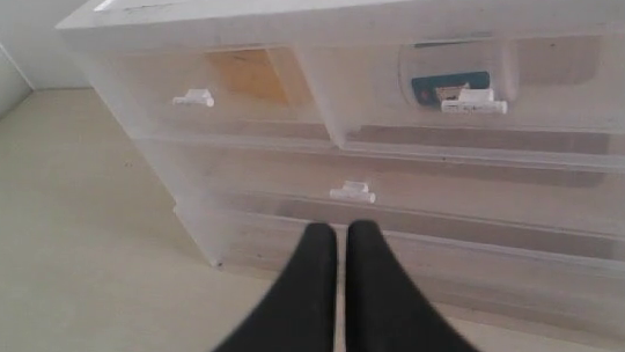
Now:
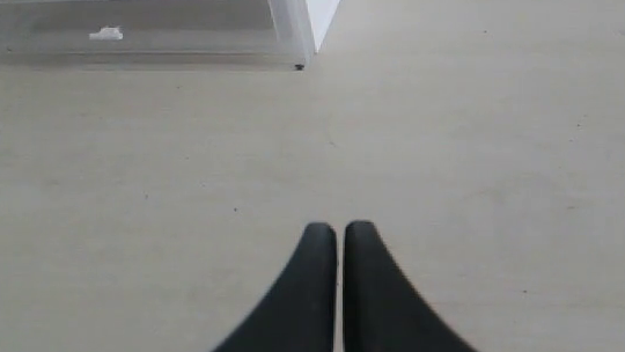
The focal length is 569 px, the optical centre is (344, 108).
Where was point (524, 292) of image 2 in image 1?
out of view
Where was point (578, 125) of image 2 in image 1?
out of view
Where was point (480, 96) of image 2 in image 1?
out of view
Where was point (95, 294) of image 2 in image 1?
out of view
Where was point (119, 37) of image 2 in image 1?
hidden
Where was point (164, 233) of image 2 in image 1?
out of view
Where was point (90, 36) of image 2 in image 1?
hidden
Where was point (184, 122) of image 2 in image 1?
out of view
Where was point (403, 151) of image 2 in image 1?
out of view
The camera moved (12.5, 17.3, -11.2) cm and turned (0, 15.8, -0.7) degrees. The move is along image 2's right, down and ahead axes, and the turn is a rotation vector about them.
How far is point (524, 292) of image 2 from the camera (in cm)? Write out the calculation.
Match in image 1: out of view, so can't triangulate
Depth by eye ~ 28.1 cm
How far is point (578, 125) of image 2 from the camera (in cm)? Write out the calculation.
Match in image 1: out of view, so can't triangulate
Depth by eye ~ 36.8 cm
